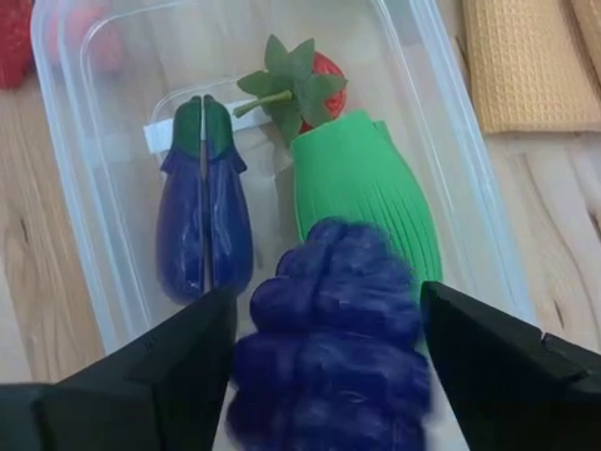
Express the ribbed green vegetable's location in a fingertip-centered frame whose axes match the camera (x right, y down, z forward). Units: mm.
(11, -32, 21)
